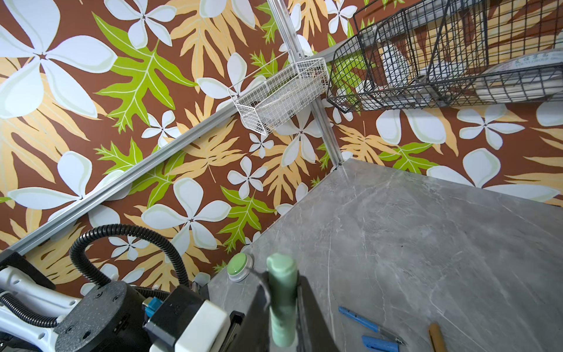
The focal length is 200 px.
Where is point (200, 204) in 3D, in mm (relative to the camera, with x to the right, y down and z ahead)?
(-271, 93, 668)

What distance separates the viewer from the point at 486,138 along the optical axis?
1.339 ft

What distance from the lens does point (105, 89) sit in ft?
1.638

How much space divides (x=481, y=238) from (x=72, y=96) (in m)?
0.948

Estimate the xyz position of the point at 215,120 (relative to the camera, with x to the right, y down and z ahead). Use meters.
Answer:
(-0.202, -0.158, 0.607)

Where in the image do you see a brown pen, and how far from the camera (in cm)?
(436,338), 31.2 cm

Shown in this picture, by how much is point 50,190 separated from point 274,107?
59.7 centimetres

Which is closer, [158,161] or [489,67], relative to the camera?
[489,67]

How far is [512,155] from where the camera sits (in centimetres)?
39.0

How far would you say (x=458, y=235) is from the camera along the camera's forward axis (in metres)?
0.414

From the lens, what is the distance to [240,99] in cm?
62.9

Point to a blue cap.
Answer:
[379, 343]

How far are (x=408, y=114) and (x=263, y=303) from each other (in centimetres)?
58.9

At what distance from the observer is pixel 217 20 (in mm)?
581

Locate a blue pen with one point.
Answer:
[370, 324]

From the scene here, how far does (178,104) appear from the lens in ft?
1.898

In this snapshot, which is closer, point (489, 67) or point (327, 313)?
point (489, 67)

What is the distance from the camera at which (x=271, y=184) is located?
2.565 feet

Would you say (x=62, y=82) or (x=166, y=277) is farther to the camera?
(x=166, y=277)

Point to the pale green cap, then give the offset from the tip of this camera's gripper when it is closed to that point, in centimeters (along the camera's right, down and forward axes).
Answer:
(281, 300), offset (0.1, 0.0, -0.9)

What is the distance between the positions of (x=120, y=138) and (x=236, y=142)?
1.036ft
